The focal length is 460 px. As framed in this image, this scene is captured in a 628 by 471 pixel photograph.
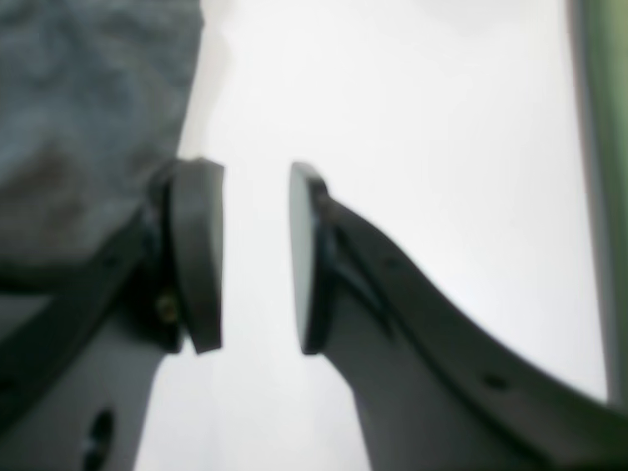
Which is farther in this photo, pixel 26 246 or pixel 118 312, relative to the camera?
pixel 26 246

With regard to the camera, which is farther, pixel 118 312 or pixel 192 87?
pixel 192 87

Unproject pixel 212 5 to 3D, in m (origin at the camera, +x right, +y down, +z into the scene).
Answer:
(-0.039, -0.087, 0.167)

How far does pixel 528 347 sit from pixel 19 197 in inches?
7.93

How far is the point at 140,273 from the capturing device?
0.263 ft

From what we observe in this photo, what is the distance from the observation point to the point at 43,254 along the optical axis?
0.445ft

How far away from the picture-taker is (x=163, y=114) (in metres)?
0.155

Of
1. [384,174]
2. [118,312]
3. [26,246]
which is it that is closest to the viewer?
[118,312]

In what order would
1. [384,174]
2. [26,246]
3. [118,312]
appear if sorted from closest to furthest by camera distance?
[118,312]
[26,246]
[384,174]

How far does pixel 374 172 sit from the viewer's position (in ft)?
0.603

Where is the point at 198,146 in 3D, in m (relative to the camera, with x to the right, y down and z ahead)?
(-0.042, -0.033, 0.162)

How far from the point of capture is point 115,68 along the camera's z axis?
148 mm

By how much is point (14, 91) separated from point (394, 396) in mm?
151

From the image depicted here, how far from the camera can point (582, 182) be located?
0.217 meters

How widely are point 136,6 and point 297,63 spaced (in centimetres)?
6.2

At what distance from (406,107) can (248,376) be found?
0.122m

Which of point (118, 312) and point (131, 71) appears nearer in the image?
point (118, 312)

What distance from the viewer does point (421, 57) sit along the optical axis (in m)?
0.195

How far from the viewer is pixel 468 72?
20.2 cm

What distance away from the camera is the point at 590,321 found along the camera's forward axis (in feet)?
0.702

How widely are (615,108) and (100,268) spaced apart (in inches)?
9.17

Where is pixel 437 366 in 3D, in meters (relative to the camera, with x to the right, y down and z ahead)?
(0.016, 0.017, 0.063)

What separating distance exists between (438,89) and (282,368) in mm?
129
